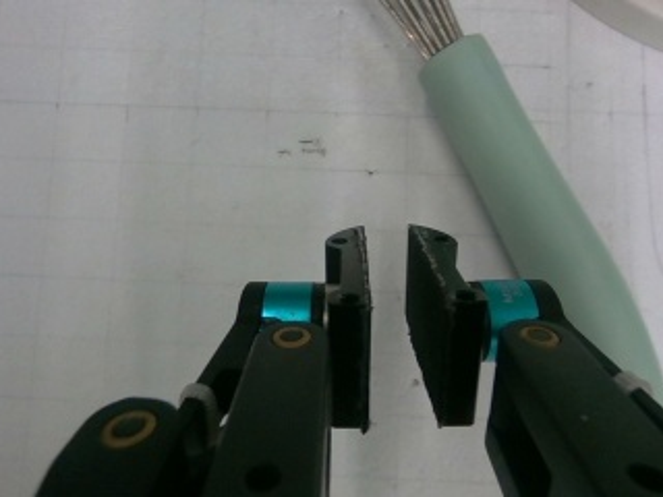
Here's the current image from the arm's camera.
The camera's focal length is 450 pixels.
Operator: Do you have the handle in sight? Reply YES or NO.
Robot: YES.
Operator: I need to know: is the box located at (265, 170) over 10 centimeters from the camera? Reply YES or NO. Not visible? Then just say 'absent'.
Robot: absent
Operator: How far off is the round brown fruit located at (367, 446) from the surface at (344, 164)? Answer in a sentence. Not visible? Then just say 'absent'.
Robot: absent
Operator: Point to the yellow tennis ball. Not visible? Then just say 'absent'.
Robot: absent
